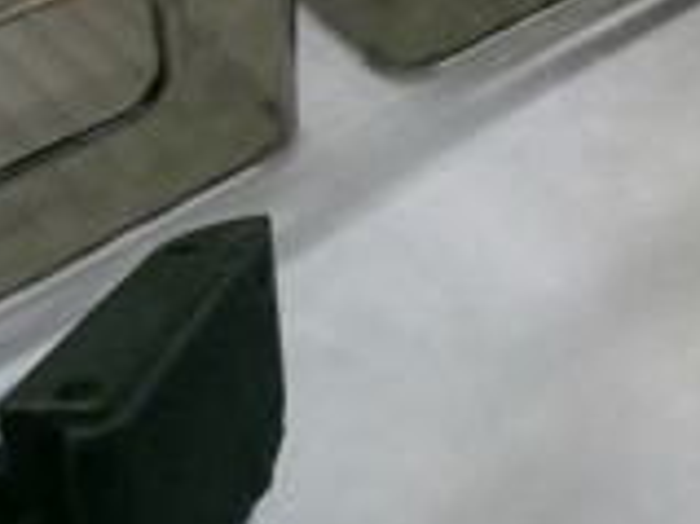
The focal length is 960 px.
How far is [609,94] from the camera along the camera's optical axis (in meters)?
0.238

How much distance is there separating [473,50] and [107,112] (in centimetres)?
10.5

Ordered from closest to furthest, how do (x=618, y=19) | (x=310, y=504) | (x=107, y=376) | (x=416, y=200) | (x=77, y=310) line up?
(x=107, y=376) < (x=310, y=504) < (x=77, y=310) < (x=416, y=200) < (x=618, y=19)

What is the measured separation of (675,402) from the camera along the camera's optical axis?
18.1 cm

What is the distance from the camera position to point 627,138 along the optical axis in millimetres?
228

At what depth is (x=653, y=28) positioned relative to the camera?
0.842 ft

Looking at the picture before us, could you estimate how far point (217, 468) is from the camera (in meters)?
0.086

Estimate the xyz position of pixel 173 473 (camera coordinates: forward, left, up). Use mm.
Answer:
(76, 13, -16)

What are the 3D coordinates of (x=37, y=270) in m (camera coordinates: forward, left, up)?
(0.193, 0.057, -0.001)

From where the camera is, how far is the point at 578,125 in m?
0.230

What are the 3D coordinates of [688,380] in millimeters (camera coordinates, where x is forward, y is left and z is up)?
(184, -68, -24)

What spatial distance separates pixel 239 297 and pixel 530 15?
187 millimetres

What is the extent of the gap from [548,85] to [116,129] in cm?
11.2

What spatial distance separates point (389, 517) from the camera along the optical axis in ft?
0.549

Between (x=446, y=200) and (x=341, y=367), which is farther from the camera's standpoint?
(x=446, y=200)

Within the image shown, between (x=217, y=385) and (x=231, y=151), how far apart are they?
129mm

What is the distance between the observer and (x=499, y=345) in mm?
190

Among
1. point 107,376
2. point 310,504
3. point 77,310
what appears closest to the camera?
point 107,376

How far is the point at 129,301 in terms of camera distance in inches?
3.34

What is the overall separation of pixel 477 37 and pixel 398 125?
0.122 ft

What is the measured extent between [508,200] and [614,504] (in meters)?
0.075

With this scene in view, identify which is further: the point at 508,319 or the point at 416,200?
the point at 416,200
